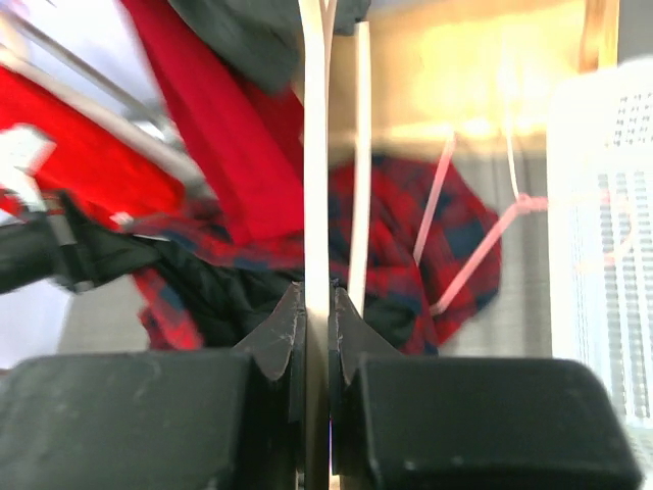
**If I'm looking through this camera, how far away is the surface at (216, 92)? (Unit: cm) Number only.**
35.5

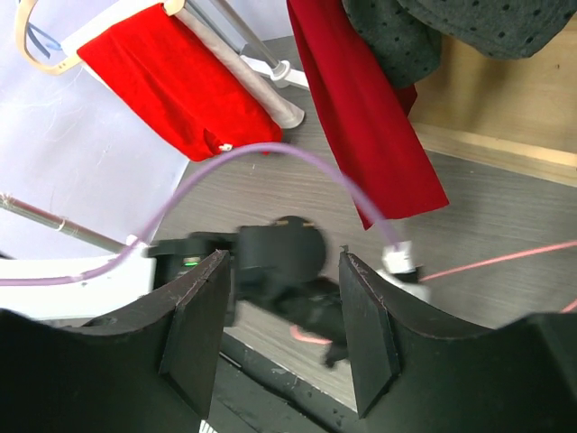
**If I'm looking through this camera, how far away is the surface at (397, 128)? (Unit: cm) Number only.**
34.1

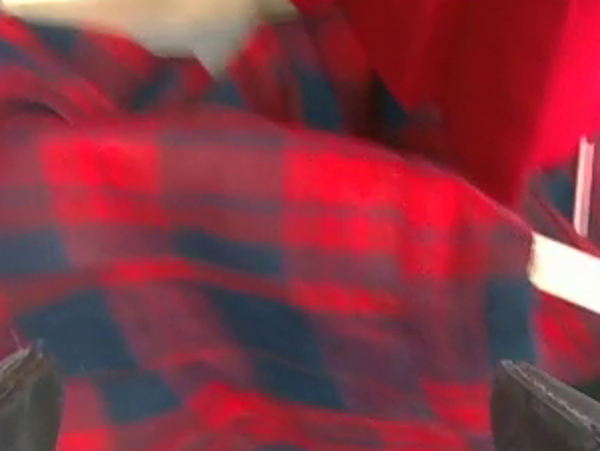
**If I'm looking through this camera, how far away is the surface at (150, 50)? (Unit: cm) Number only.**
49.9

